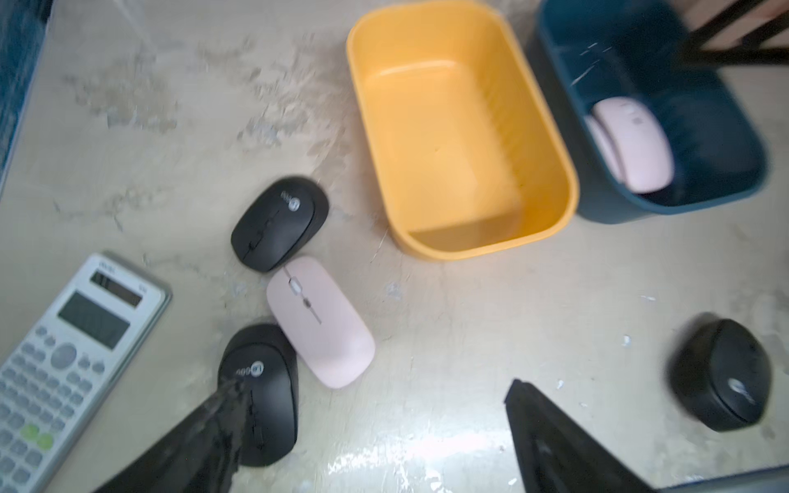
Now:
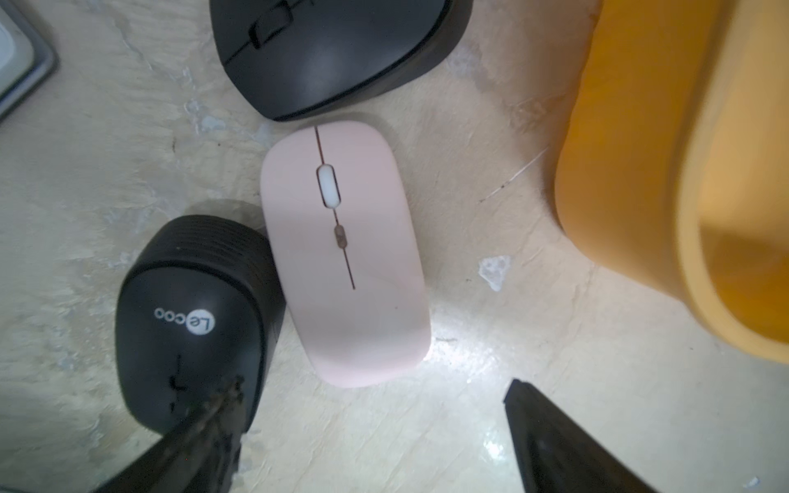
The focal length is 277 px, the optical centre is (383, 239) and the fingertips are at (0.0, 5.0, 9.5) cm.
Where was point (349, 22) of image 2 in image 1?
[283, 226]
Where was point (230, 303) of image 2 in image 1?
[268, 354]
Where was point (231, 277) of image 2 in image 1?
[265, 342]
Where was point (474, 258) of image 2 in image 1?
[381, 289]
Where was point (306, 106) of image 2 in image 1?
[277, 261]
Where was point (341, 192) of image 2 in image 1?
[301, 285]
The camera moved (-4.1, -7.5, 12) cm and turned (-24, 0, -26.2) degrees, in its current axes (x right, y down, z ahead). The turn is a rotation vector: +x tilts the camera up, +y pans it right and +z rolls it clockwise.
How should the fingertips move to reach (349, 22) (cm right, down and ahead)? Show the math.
Same point in image 1: (283, 226)
Lens distortion: small, but non-square pixels can throw off triangulation
Depth ≈ 8.7 cm
Right of the camera ≈ -1.0 cm
Down from the camera ≈ -6.4 cm
From the fingertips = (right, down, depth) - fingertips = (-1.0, -6.4, 8.7) - (0.0, 5.0, 9.5) = (-1.0, -11.4, -0.8) cm
Between the fingers? no
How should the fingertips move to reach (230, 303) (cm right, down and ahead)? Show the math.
Same point in image 1: (268, 354)
Lens distortion: small, but non-square pixels can throw off triangulation
Depth ≈ 10.1 cm
Right of the camera = (x - centre x) × depth / focal length = (230 - 383) × 10.1 / 277 = -5.6 cm
Down from the camera = (y - centre y) × depth / focal length = (303 - 239) × 10.1 / 277 = 2.3 cm
From the fingertips = (right, down, depth) - fingertips = (-5.6, 2.3, 10.1) - (0.0, 5.0, 9.5) = (-5.6, -2.7, 0.6) cm
Between the fingers? no
